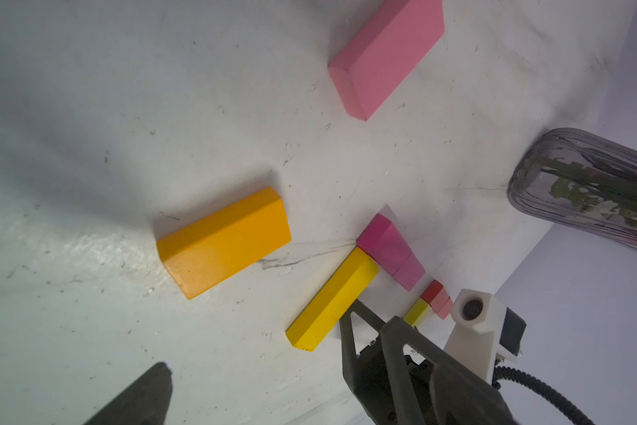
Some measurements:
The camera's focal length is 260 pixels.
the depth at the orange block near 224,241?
0.121 m.
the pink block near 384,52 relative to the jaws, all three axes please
Right 0.037 m, up 0.102 m and forward 0.079 m.
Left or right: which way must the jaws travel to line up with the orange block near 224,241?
Left.
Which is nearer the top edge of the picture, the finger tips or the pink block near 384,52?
The pink block near 384,52.
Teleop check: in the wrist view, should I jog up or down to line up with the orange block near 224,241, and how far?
Up 0.029 m.
